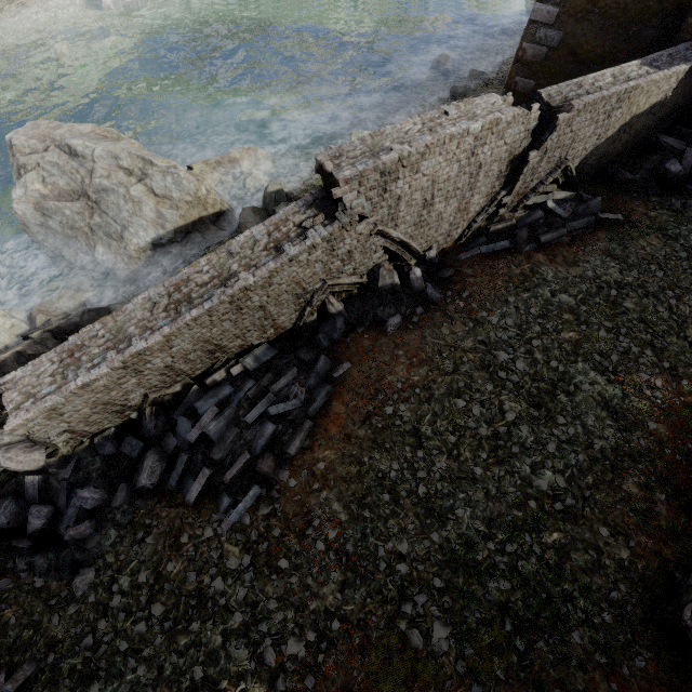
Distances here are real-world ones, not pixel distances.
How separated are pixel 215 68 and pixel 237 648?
81.8ft

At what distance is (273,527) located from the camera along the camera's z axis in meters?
5.76

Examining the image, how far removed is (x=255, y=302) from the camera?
6.29m

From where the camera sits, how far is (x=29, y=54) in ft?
60.3

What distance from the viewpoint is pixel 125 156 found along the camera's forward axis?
10.2 m

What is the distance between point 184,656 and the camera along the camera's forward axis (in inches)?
196

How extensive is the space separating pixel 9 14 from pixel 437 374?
30479mm

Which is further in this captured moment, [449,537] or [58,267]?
[58,267]

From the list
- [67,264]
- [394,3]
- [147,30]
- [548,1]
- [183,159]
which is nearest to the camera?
[548,1]

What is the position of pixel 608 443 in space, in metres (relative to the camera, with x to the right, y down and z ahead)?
(4.68, 1.75, 6.18)

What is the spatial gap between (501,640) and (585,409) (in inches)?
161

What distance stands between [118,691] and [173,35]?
28.4 m

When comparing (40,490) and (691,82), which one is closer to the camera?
(40,490)

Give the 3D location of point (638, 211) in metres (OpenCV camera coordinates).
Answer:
(7.42, -3.41, 8.77)

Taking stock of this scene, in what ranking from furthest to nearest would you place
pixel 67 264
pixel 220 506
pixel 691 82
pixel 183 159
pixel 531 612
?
pixel 183 159 → pixel 67 264 → pixel 691 82 → pixel 220 506 → pixel 531 612

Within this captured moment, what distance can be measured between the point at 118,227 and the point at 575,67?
1474 cm

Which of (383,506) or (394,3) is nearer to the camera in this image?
(383,506)

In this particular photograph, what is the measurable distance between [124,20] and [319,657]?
30.6 m

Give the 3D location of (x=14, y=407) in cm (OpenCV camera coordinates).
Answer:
(-514, 95, 537)

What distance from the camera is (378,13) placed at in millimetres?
20938

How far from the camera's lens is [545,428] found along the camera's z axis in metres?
6.32

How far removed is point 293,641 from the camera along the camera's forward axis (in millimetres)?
5000

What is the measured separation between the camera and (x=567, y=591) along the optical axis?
5164mm
